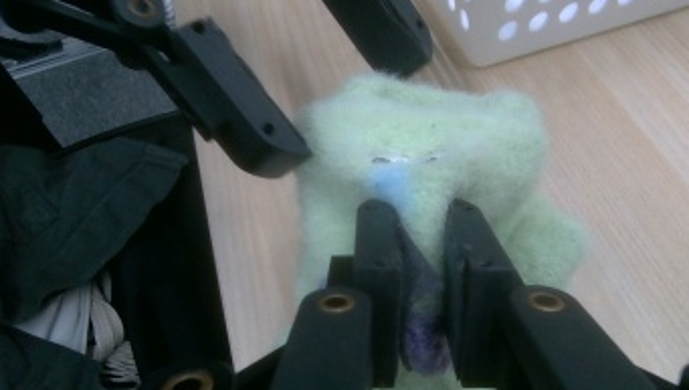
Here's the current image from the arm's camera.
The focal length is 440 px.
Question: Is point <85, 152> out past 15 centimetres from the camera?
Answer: Yes

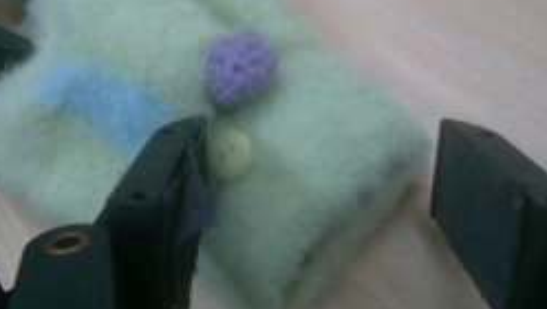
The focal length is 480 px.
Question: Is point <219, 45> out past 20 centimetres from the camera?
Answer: No

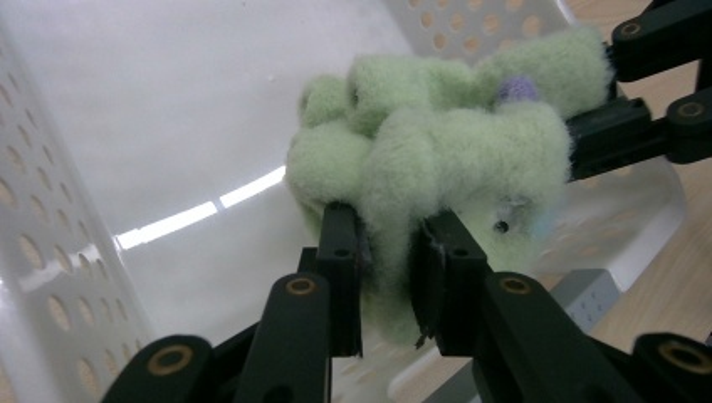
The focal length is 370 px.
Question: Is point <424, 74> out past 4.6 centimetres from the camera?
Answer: Yes

